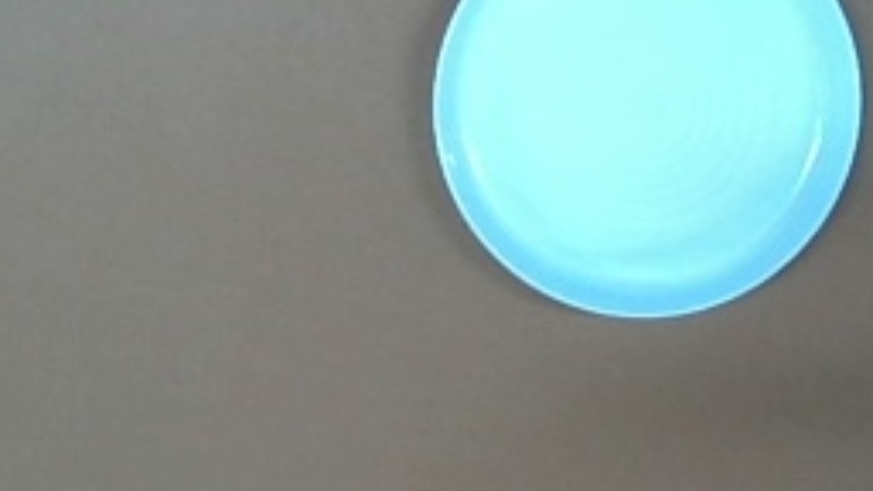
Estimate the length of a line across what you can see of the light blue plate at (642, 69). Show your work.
True size ≈ 18.5 cm
Edges: (458, 8), (836, 197)
Size in pixels = √((836 − 458)² + (197 − 8)²) = 423 px
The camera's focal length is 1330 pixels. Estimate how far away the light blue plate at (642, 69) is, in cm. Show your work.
Distance = focal length × true size ÷ size in pixels = 1330 × 18.5 ÷ 423 = 58.2 cm
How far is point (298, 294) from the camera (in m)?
0.606
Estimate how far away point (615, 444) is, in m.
0.619
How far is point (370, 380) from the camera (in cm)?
61.3
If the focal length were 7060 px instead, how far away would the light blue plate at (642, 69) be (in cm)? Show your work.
Distance = focal length × true size ÷ size in pixels = 7060 × 18.5 ÷ 423 = 308.8 cm
